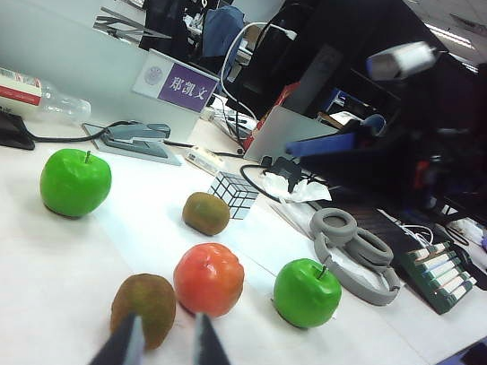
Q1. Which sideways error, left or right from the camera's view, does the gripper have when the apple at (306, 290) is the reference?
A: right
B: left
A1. B: left

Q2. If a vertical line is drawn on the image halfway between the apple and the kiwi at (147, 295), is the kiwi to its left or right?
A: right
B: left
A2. B: left

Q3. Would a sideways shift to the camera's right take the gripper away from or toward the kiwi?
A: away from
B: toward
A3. A: away from

